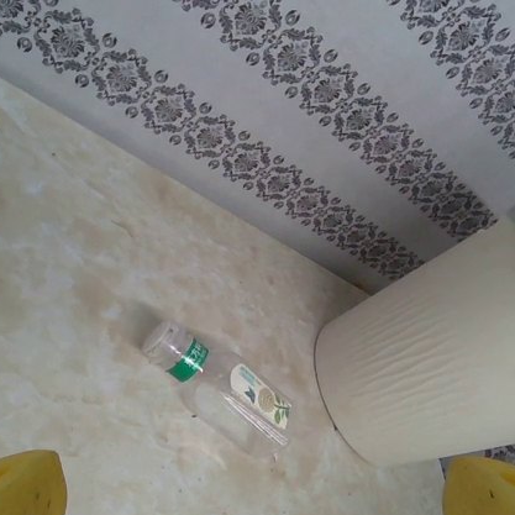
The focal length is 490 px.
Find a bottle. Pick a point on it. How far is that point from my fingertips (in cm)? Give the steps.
Where the fingertips would meet: at (255, 477), depth ≈ 9.4 cm
Bottle: at (225, 392), depth ≈ 44.1 cm
Forward = object depth - fingertip depth = 44.1 - 9.4 = 34.7 cm
Right of the fingertips ≈ -2.4 cm
Down from the fingertips ≈ 4.9 cm
Straight-line distance = sqrt(forward^2 + right^2 + down^2) = sqrt(34.7^2 + (-2.4)^2 + 4.9^2) = 35.1 cm
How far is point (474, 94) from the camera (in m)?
0.560
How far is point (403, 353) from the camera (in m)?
0.539
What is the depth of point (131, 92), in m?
0.518
